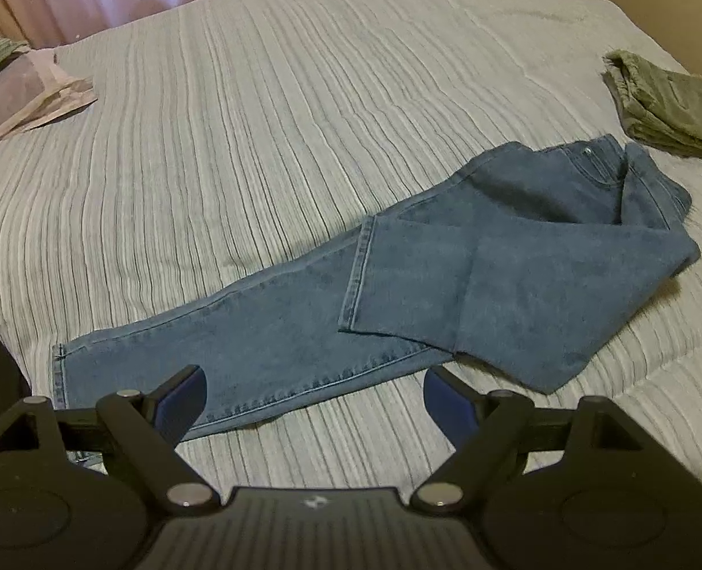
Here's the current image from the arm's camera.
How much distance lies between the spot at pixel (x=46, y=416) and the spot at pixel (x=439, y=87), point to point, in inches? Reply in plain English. A string stretched from the spot at pixel (x=46, y=416) to the spot at pixel (x=439, y=87) would measure 22.1 in.
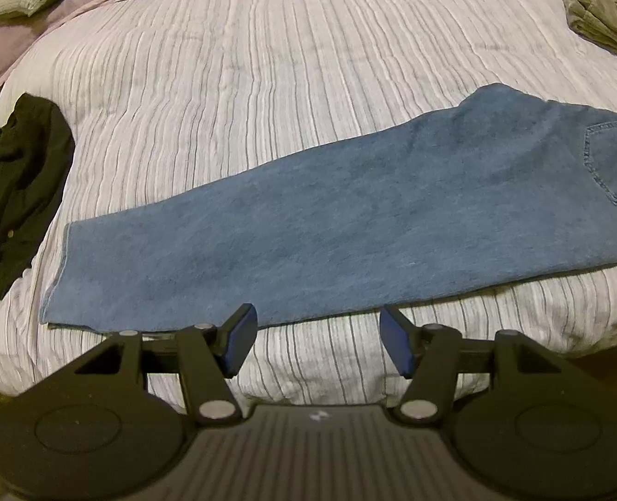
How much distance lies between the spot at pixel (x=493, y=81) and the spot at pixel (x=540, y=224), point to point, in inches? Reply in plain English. A string stretched from the spot at pixel (x=493, y=81) to the spot at pixel (x=540, y=224) would measure 9.6 in.
